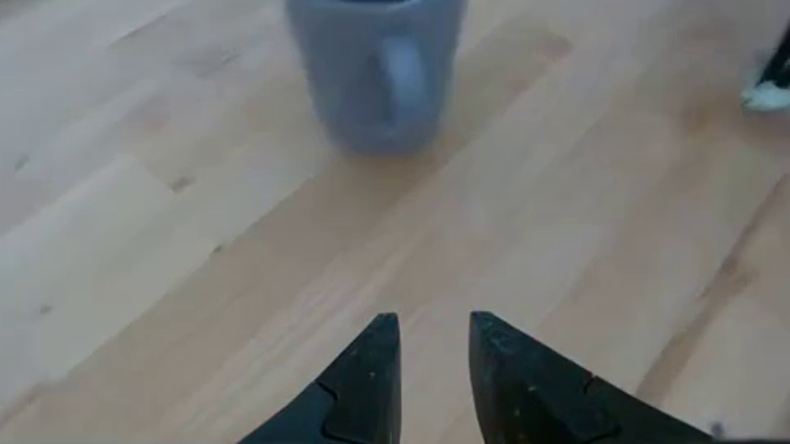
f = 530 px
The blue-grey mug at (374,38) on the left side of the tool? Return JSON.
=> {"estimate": true}
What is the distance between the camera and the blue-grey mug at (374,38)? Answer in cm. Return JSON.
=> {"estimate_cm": 21.6}
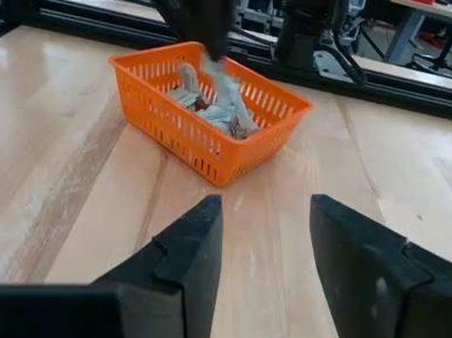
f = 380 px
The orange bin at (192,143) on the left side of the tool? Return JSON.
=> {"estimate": true}
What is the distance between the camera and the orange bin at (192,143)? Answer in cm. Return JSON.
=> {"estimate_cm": 29.1}
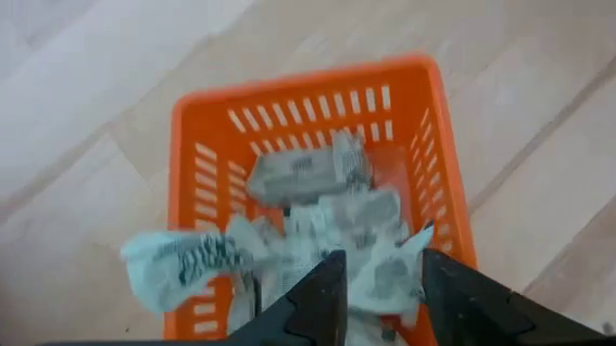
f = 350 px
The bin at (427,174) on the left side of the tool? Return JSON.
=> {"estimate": false}
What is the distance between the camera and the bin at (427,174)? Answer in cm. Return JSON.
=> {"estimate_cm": 15.6}
